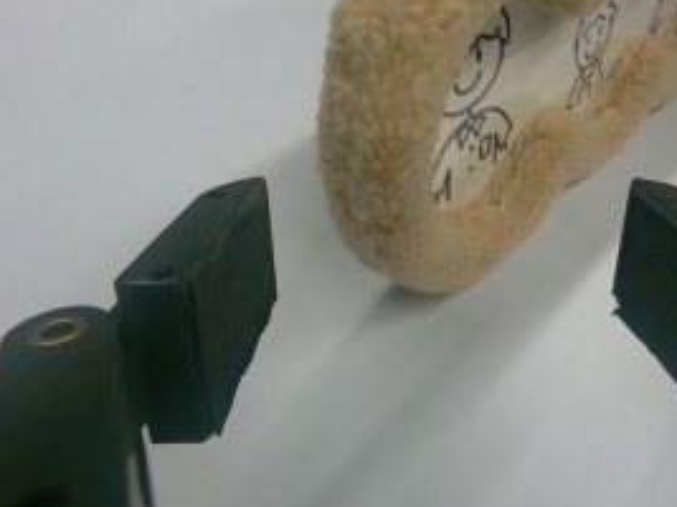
In camera coordinates, point (346, 112) has a depth of 139 mm.
Point (308, 432) sits 177 mm from the camera.
Point (74, 295) sits 202 mm from the camera.
The image puts point (412, 105) at a depth of 131 mm.
Along the camera's viewing axis, point (338, 381) is 188 mm out.
